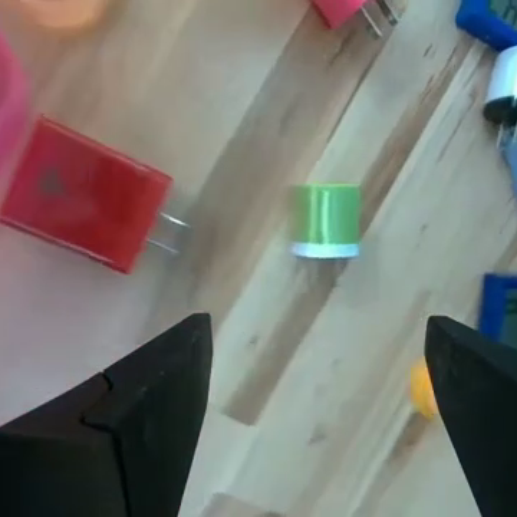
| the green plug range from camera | 21 cm |
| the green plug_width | 3 cm |
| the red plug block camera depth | 19 cm |
